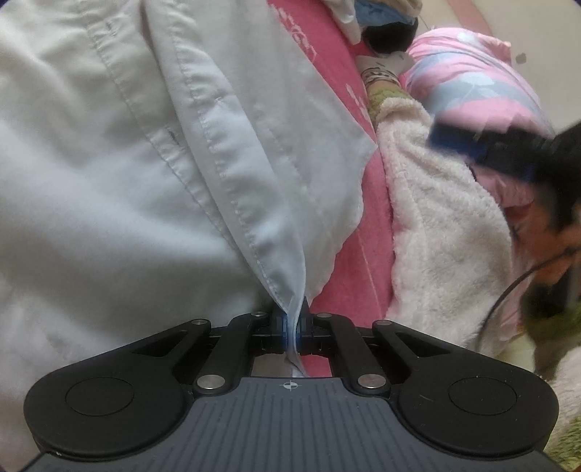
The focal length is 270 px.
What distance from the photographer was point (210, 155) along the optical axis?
4.43 inches

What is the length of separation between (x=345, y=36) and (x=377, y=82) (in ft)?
0.37

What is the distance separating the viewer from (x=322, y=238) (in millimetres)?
166

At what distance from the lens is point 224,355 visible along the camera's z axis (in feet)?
0.24

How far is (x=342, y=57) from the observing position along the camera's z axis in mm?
344

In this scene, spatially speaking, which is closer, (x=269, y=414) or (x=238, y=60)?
(x=269, y=414)

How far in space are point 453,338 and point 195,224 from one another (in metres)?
0.24

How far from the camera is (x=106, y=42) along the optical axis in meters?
0.08

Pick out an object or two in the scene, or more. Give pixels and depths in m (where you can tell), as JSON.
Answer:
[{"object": "white shirt", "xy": [108, 163], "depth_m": 0.086}, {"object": "pink blanket", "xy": [367, 225]}, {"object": "fluffy cream fleece", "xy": [442, 225], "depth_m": 0.272}]

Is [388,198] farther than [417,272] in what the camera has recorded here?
Yes

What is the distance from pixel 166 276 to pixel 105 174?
4.8 centimetres

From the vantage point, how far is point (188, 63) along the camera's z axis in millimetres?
109

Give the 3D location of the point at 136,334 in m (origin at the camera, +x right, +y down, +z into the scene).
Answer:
(-0.059, 0.036, 0.085)

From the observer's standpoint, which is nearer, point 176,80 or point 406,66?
point 176,80

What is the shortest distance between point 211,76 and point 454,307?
27.6 centimetres

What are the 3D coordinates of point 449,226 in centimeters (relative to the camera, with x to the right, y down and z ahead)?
(17.4, -1.3, 26.8)

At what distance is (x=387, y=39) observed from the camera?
1.676 feet

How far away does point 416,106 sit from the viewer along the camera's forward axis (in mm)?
329
